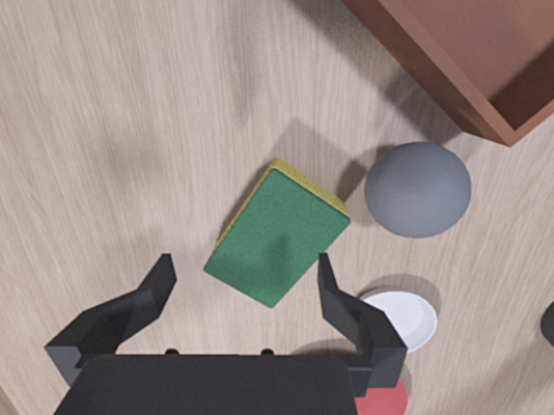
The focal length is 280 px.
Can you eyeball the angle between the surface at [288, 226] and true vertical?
90°.
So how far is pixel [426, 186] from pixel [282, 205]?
94 millimetres.
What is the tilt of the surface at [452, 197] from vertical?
68°.
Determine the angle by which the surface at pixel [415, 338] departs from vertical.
27°.
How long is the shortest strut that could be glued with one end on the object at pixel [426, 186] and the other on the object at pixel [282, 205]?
15 millimetres.
